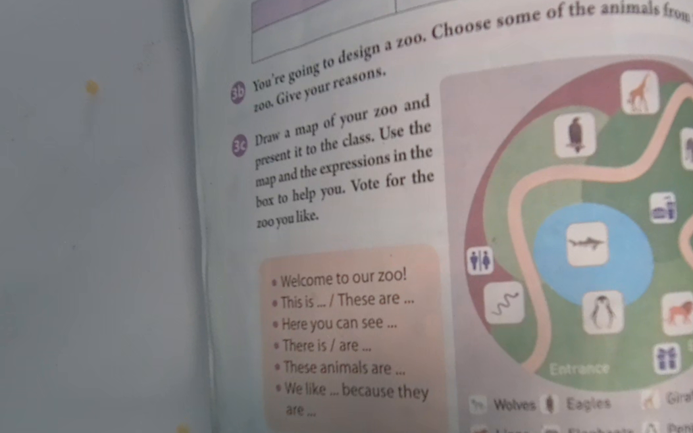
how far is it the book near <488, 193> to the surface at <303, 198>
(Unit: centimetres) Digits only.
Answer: 4.8
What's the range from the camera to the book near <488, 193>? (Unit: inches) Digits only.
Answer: 3.7
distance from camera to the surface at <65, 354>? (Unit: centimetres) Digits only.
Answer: 16.9
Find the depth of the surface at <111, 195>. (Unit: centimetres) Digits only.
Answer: 16.9
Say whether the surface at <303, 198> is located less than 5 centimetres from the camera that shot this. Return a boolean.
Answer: false
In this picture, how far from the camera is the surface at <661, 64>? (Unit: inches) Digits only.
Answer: 3.5
